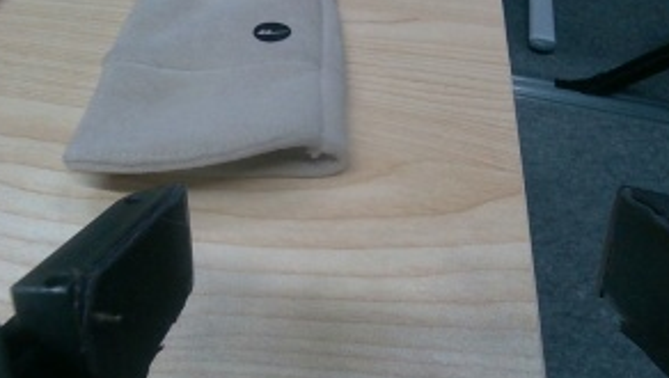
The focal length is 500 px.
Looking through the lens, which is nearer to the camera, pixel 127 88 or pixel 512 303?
pixel 512 303

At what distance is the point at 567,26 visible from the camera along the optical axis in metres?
1.432

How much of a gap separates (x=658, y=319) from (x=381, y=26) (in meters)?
0.183

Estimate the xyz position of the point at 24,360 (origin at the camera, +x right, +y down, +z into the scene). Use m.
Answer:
(-0.037, 0.021, 0.060)

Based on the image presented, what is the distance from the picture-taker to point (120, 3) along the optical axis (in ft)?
0.770

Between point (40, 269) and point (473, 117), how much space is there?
0.157m

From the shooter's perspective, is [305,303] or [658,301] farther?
[305,303]

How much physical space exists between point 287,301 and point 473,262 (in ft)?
0.177

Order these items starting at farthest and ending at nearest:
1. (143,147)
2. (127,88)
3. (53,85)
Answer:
(53,85) → (127,88) → (143,147)

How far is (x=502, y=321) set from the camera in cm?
13.0

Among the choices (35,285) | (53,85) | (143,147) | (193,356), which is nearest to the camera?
(35,285)

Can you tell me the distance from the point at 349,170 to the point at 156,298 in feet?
0.311

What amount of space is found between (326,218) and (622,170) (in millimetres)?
1098

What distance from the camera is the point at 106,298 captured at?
0.218ft

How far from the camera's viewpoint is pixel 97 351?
2.54 inches

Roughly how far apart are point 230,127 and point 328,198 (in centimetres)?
3.8

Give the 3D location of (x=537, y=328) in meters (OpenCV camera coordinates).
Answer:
(0.053, 0.037, 0.129)

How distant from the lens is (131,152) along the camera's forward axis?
0.483 ft

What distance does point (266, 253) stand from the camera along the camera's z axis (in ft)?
0.468

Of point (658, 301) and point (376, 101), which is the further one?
point (376, 101)

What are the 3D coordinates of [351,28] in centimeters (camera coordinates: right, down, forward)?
(0.8, -7.3, 22.7)

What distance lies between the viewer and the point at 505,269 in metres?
0.141

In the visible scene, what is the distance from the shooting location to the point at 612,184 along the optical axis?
1028 millimetres
